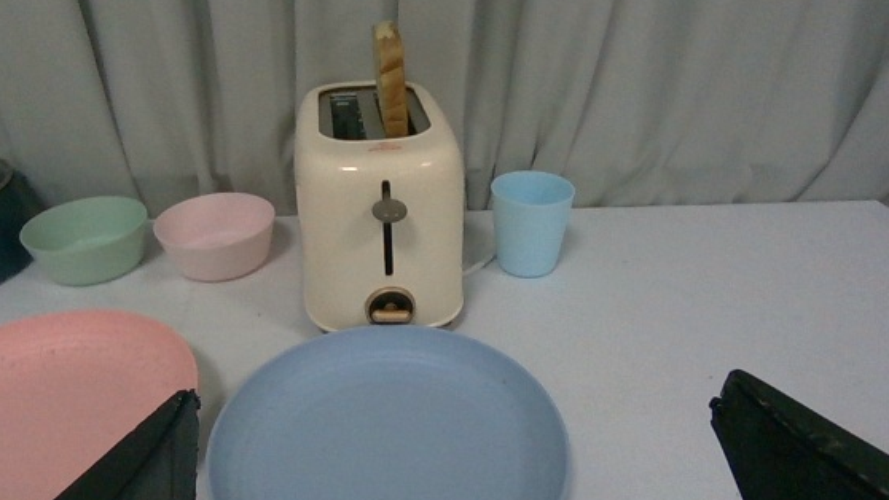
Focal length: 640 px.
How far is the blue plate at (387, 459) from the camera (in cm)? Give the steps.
True size ≈ 22.0 cm
Opposite edges: (207, 466), (567, 466)
Size in the image = 567 - 207 = 360 px
Depth = focal length * true size / size in the image = 640 * 22.0 / 360 = 39.1 cm
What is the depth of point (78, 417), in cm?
45.6
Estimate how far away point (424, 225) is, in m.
0.475
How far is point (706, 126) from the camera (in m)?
0.668
